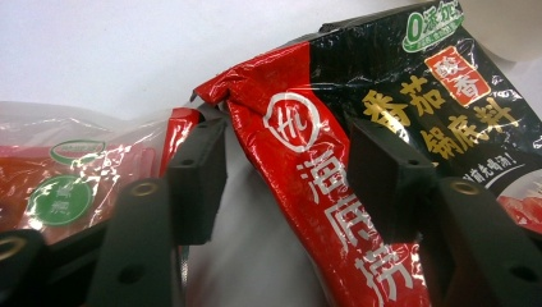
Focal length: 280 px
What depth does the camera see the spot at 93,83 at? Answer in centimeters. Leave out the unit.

12.8

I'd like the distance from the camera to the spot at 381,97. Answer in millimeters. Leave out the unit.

132

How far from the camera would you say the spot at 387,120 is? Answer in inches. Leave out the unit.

4.9

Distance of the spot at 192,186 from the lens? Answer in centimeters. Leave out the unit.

7.3

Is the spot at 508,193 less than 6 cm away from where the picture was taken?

No

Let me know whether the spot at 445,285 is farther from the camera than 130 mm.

No

